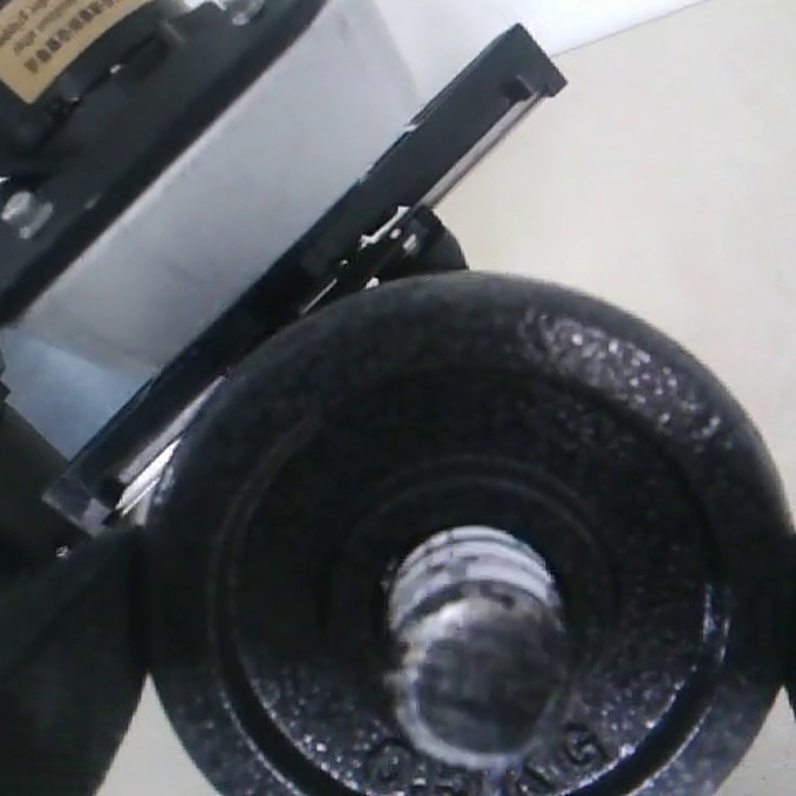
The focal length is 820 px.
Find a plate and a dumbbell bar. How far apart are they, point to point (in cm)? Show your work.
Plate: pixel (611, 415), depth ≈ 9.3 cm
Dumbbell bar: pixel (476, 639), depth ≈ 7.9 cm
Difference across the image ≈ 2.6 cm
Depth difference = 9.3 − 7.9 = 1.4 cm
Total distance = √(difference across the image² + depth difference²) = √(2.6² + 1.4²) = 3.0 cm
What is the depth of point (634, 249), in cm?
58.4
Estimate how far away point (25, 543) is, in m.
0.44
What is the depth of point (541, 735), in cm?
6.7
